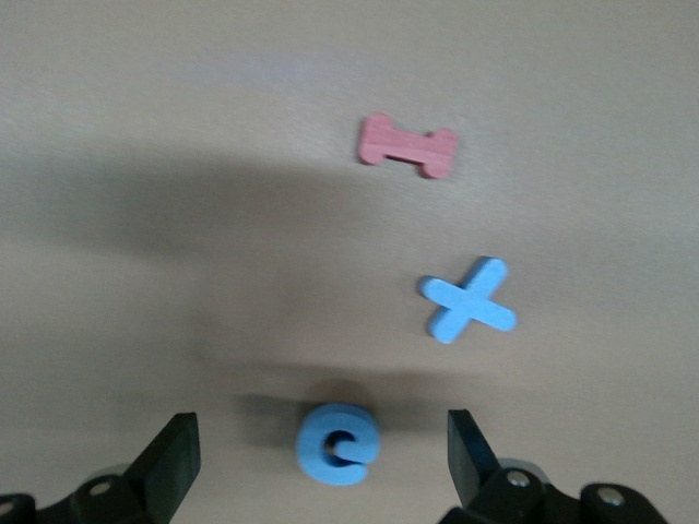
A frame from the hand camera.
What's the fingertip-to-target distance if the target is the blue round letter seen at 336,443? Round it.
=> 1 cm.
